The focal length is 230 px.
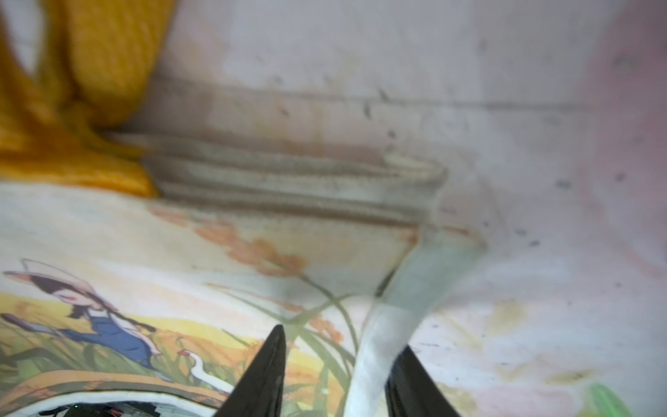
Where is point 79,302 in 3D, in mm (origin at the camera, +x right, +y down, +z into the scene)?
(-149, 54, 138)

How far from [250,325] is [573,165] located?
13.3 cm

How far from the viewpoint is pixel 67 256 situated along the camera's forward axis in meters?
0.105

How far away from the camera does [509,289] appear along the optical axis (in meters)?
0.076

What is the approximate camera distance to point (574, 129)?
4.5 centimetres

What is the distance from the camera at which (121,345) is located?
167 mm

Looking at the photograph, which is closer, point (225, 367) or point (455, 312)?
point (455, 312)

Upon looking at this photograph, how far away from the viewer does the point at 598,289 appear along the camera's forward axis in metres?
0.070

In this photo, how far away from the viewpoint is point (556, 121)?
0.148 ft

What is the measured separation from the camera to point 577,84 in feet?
0.135

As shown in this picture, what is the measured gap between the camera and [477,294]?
8.0 cm

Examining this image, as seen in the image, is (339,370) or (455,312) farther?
(339,370)

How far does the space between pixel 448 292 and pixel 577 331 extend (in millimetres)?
52

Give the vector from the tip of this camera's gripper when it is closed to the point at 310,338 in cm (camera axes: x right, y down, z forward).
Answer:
(-1.0, 1.1, 1.8)

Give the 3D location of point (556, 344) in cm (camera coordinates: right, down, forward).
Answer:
(8.8, 5.1, 9.0)

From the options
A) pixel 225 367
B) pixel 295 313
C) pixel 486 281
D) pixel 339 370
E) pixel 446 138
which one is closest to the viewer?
pixel 446 138

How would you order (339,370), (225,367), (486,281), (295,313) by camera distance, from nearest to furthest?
1. (486,281)
2. (295,313)
3. (339,370)
4. (225,367)

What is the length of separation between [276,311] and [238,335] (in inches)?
1.75

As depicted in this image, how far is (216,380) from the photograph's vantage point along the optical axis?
7.13 inches

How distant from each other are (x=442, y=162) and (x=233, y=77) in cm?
4.9

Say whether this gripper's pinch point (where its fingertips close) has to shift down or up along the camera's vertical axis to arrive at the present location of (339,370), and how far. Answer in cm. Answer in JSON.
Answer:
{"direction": "down", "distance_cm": 3.7}

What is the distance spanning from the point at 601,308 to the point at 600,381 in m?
0.059

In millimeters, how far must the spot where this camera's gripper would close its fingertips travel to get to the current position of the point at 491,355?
72

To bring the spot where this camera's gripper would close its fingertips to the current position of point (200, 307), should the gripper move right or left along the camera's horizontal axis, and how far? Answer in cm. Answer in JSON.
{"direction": "left", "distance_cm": 6.5}

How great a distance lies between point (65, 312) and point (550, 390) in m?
0.282

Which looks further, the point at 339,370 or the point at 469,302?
the point at 339,370

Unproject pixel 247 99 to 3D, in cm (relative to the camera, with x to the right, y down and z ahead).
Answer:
(-1.8, -2.2, 5.2)
